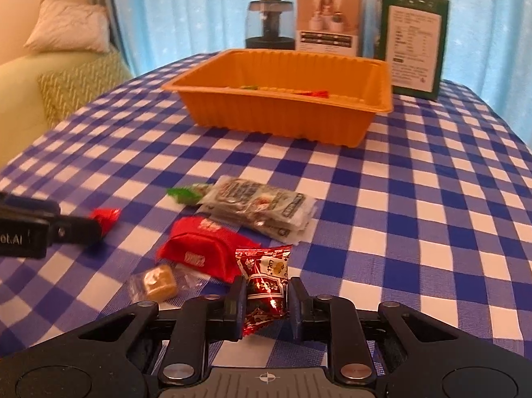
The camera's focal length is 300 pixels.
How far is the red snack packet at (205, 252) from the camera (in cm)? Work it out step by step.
Physical size ≈ 3.5 cm
Edge pixels: (200, 271), (216, 222)
Size in the image = sqrt((216 - 200)^2 + (271 - 222)^2) = 52 px
Depth = focal length * physical size / size in the image = 300 * 3.5 / 52 = 20.2 cm
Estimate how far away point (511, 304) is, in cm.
16.2
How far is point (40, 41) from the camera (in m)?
0.92
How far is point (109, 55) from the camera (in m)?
1.16
